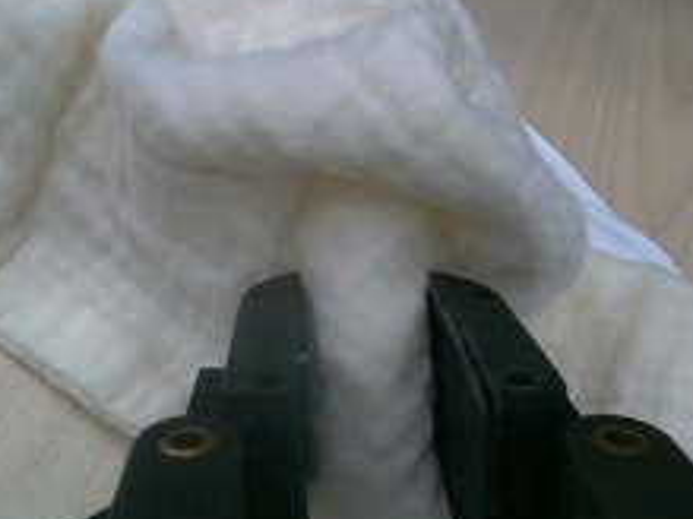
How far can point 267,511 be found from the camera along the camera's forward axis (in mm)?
70

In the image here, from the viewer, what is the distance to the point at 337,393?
0.298 feet

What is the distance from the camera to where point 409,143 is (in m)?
0.09

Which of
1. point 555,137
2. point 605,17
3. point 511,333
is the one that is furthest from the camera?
point 605,17

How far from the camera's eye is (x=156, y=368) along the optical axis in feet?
0.30

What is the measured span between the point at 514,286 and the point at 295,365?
0.05 m

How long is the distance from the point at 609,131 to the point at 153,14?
10.8cm

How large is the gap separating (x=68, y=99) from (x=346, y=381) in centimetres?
5.8

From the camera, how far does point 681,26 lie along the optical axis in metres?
0.19

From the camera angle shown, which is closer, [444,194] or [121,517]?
[121,517]

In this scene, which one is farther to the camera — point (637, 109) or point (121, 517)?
point (637, 109)

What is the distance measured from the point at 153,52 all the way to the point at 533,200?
5.9 centimetres

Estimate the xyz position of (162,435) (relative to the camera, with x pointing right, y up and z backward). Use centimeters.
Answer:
(-1.9, -1.8, -6.8)

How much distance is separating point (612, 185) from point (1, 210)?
12.6cm

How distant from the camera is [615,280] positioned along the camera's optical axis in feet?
0.43

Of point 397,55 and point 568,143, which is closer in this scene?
point 397,55

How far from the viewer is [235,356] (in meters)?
0.08

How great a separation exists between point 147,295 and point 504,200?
0.171 ft

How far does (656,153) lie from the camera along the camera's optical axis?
0.545ft

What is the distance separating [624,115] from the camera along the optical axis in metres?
0.17

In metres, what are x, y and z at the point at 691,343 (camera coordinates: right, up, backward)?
(0.062, -0.015, -0.127)

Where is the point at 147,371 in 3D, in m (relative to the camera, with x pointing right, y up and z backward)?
(-0.027, -0.015, -0.092)

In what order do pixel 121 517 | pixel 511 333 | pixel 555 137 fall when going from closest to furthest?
pixel 121 517 → pixel 511 333 → pixel 555 137
